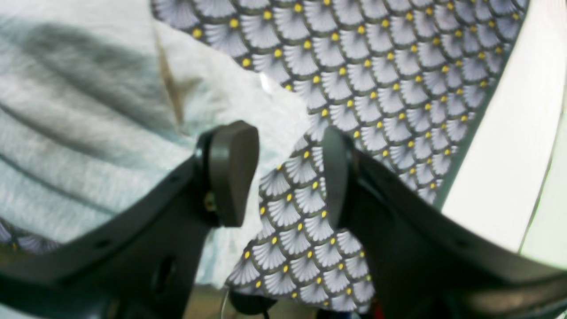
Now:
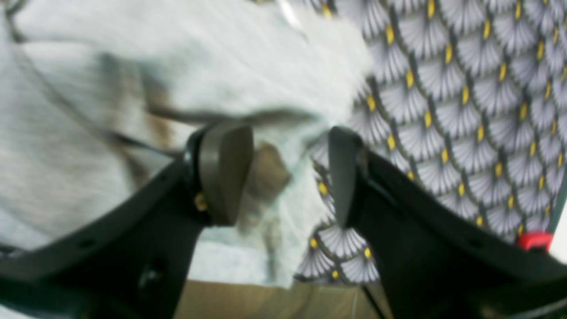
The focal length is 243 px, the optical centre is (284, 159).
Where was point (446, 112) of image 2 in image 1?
hidden
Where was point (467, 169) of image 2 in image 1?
hidden
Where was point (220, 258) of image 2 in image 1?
hidden
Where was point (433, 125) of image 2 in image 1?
hidden
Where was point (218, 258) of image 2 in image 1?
hidden
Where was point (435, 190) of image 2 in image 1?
hidden
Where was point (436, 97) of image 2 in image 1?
hidden
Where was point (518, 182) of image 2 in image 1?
hidden
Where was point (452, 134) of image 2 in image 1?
hidden
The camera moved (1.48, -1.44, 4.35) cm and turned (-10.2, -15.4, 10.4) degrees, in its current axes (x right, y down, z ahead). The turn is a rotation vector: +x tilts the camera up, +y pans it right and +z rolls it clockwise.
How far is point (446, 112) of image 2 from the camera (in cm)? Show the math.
Same point in image 1: hidden, so can't triangulate
Depth by eye: about 14.5 cm
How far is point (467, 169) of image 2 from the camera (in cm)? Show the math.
Same point in image 1: hidden, so can't triangulate
Depth by eye: about 15.6 cm
